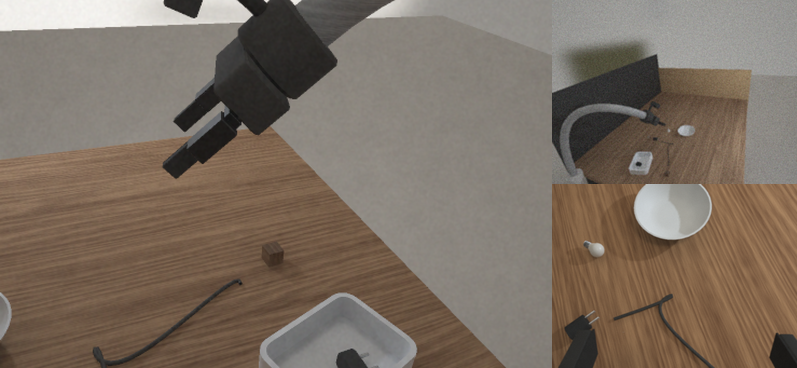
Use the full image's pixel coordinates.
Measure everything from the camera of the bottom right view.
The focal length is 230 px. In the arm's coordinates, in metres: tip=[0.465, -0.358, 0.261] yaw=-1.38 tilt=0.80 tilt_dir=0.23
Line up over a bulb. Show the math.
Bulb: pixel (594, 248)
Where the gripper would land if lowered vertically: (676, 356)
Offset right in the image ≈ -0.140 m
Offset up in the image ≈ 0.170 m
Image right, in the arm's axes = (cos(yaw), sin(yaw)) = (cos(-1.38), sin(-1.38)) = (0.190, -0.982)
Image up, in the arm's axes = (-sin(yaw), cos(yaw)) = (0.982, 0.190)
Move = offset right * image right + offset up * image up = -0.140 * (0.190, -0.982) + 0.170 * (0.982, 0.190) = (0.140, 0.170) m
Goal = tip + move = (0.465, -0.358) + (0.140, 0.170) = (0.605, -0.188) m
Distance to move = sqrt(0.140^2 + 0.170^2) = 0.220 m
Lined up already (within 0.02 m)? 0.220 >= 0.02, so no
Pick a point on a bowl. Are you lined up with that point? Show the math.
Bowl: pixel (672, 209)
Where the gripper would land if lowered vertically: (676, 356)
Offset right in the image ≈ -0.007 m
Offset up in the image ≈ 0.263 m
Image right, in the arm's axes = (cos(yaw), sin(yaw)) = (cos(-1.38), sin(-1.38)) = (0.190, -0.982)
Image up, in the arm's axes = (-sin(yaw), cos(yaw)) = (0.982, 0.190)
Move = offset right * image right + offset up * image up = -0.007 * (0.190, -0.982) + 0.263 * (0.982, 0.190) = (0.257, 0.057) m
Goal = tip + move = (0.465, -0.358) + (0.257, 0.057) = (0.722, -0.301) m
Distance to move = sqrt(0.257^2 + 0.057^2) = 0.263 m
Lined up (within 0.02 m)? 0.263 >= 0.02, so no
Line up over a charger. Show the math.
Charger: pixel (579, 325)
Where the gripper would land if lowered vertically: (676, 356)
Offset right in the image ≈ -0.148 m
Offset up in the image ≈ 0.040 m
Image right, in the arm's axes = (cos(yaw), sin(yaw)) = (cos(-1.38), sin(-1.38)) = (0.190, -0.982)
Image up, in the arm's axes = (-sin(yaw), cos(yaw)) = (0.982, 0.190)
Move = offset right * image right + offset up * image up = -0.148 * (0.190, -0.982) + 0.040 * (0.982, 0.190) = (0.011, 0.153) m
Goal = tip + move = (0.465, -0.358) + (0.011, 0.153) = (0.476, -0.205) m
Distance to move = sqrt(0.011^2 + 0.153^2) = 0.153 m
Lined up already (within 0.02 m)? 0.153 >= 0.02, so no
